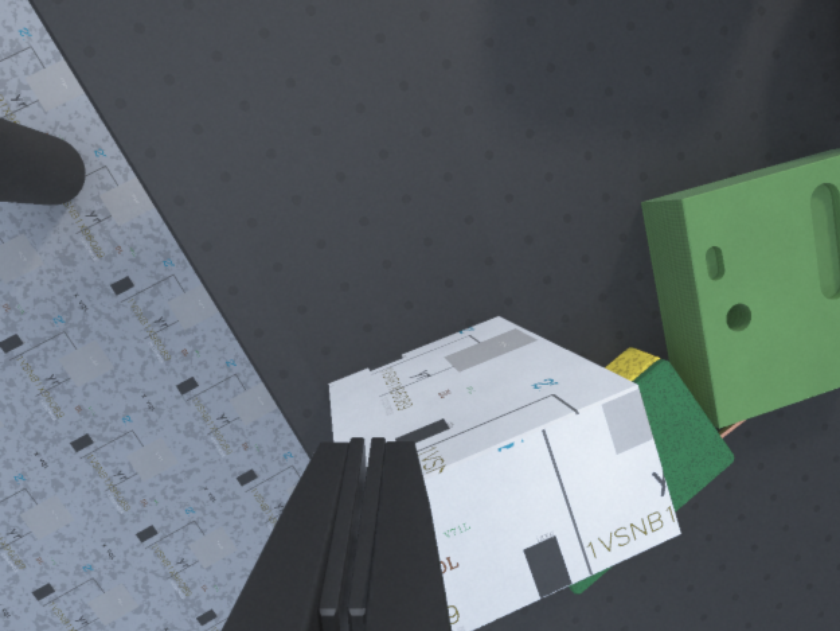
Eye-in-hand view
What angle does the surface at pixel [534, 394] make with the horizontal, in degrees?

90

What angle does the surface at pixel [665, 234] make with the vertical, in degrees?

0

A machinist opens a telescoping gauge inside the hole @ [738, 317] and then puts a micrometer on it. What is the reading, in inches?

0.5

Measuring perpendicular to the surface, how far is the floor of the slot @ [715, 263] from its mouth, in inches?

0.2

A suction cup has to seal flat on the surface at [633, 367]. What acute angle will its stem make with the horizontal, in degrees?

1

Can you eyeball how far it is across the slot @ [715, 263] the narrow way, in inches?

0.3

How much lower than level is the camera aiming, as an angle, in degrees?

77

